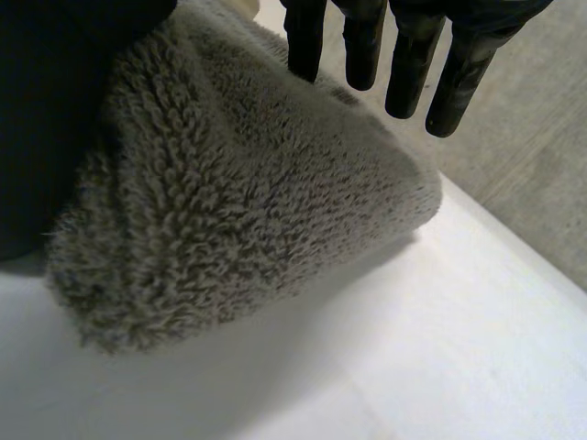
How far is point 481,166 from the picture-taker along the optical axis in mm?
589

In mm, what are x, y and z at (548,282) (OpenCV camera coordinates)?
(279, 71, 388)

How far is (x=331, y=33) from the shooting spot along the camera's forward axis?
2.613 ft

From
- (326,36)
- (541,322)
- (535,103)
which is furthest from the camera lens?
(326,36)

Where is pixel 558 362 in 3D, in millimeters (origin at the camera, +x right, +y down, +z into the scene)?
(163, 89, 218)

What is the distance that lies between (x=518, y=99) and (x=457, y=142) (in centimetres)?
10.7

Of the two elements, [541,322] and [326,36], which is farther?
[326,36]

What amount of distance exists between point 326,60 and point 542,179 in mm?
499

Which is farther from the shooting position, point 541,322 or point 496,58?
point 496,58

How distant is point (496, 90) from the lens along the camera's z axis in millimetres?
577

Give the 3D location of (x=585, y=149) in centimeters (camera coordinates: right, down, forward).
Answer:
(41.3, -9.4, 50.1)

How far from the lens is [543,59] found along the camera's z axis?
1.756ft

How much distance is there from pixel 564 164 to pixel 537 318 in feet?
1.201

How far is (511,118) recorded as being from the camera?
562mm

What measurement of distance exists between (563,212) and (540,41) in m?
0.258

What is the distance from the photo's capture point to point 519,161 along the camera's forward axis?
0.554 metres

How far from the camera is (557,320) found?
29.0 cm

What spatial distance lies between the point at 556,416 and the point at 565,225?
1.471 feet

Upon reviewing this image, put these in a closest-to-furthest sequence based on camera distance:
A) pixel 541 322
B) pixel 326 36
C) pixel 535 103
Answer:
pixel 541 322, pixel 535 103, pixel 326 36

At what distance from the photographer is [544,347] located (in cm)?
22.5

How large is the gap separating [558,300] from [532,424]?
0.255 meters

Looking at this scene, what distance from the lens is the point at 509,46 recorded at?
563 mm
